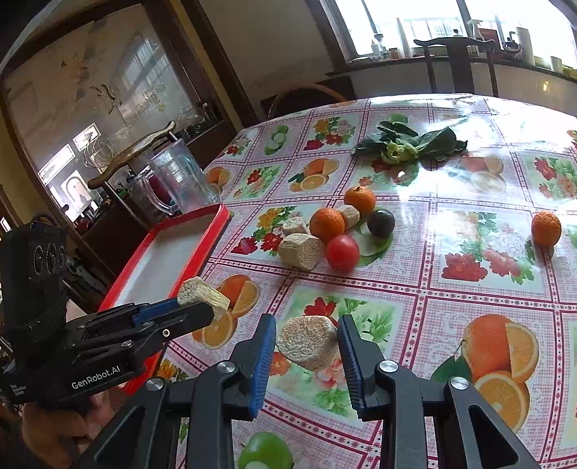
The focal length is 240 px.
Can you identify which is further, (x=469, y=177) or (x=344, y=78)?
(x=344, y=78)

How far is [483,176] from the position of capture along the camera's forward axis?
0.221 m

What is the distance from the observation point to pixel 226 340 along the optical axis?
0.207m

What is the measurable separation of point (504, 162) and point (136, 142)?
3.522 feet

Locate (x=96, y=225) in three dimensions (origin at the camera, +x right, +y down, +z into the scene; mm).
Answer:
(-1026, -79, 1002)

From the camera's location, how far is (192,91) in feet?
4.832

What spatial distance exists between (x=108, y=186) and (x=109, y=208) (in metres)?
0.515

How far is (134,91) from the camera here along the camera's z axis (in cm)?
115.6

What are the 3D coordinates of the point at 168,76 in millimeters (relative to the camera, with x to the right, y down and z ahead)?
(-883, -1163, 1335)

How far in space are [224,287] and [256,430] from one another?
164 millimetres

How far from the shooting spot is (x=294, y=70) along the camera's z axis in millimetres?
1504

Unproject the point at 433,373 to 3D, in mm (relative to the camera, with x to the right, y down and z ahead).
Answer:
(93, 88, 116)

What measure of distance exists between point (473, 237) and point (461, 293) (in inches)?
2.56

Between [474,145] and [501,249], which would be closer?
[501,249]

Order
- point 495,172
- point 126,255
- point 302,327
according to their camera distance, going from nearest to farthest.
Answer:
point 302,327
point 495,172
point 126,255

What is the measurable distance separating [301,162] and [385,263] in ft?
0.902

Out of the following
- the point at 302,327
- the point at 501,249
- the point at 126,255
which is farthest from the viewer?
the point at 126,255

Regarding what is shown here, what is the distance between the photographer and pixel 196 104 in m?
1.527

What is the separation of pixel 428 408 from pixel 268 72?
2.025 meters

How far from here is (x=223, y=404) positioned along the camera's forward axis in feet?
0.193

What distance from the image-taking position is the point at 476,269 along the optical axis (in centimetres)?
15.4

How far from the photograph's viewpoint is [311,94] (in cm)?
156.6

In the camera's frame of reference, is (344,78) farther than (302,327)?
Yes
